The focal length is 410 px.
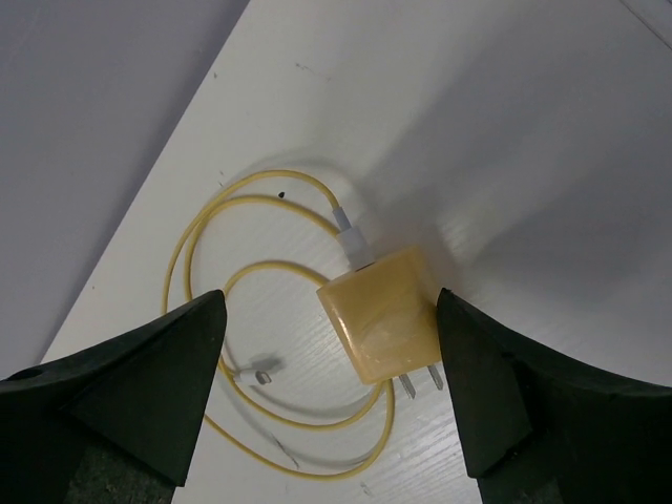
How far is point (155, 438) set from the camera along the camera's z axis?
0.314 ft

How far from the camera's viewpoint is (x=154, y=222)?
0.231 metres

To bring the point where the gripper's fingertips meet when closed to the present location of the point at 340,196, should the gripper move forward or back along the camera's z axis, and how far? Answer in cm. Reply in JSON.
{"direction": "forward", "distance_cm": 3.0}

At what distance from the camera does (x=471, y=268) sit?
163mm

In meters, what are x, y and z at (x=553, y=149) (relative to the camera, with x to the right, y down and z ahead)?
(0.072, -0.034, 0.141)

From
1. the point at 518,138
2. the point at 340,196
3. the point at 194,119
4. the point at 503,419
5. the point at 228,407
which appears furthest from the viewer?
the point at 228,407

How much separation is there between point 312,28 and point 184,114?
0.079 m

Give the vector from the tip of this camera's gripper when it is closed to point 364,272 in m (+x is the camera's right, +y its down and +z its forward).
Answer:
(0.013, -0.010, 0.003)

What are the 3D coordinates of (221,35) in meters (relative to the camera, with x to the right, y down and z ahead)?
(-0.055, -0.096, 0.183)

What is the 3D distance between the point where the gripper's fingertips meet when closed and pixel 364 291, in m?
0.014

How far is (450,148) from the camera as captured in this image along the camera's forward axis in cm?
15.5

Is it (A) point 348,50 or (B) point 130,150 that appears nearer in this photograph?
(A) point 348,50

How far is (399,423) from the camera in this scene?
194mm

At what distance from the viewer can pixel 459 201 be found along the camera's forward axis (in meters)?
0.158

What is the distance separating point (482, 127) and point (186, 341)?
0.399 feet

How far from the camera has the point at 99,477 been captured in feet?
0.247

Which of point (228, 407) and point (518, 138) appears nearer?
point (518, 138)

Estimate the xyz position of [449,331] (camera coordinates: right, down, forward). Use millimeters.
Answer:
(33, 25, 129)

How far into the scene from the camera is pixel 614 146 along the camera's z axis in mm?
133

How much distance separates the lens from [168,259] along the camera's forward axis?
0.234 m

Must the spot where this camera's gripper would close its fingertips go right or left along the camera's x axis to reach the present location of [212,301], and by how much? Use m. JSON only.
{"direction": "left", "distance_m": 0.038}

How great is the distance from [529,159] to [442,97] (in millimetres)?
39

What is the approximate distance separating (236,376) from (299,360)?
0.046 m

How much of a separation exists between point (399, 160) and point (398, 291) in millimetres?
53

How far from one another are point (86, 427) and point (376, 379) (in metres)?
0.105

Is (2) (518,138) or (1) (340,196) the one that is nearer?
(2) (518,138)

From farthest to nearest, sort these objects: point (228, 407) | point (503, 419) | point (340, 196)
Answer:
point (228, 407) → point (340, 196) → point (503, 419)
